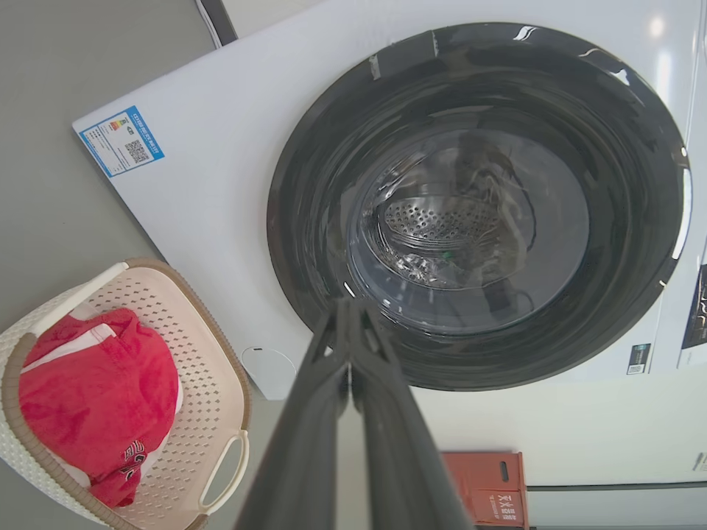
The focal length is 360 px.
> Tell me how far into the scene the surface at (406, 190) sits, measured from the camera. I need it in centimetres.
Depth: 45.4 cm.
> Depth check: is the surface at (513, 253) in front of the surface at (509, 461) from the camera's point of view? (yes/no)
Yes
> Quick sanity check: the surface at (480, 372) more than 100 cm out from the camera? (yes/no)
No
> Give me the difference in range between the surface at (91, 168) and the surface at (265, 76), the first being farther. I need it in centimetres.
The gap is 11.4 cm.
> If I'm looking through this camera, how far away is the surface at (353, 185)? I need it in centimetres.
Around 42.8 cm.
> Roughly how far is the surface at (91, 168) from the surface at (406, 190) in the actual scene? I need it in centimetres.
About 43.5 cm apart.
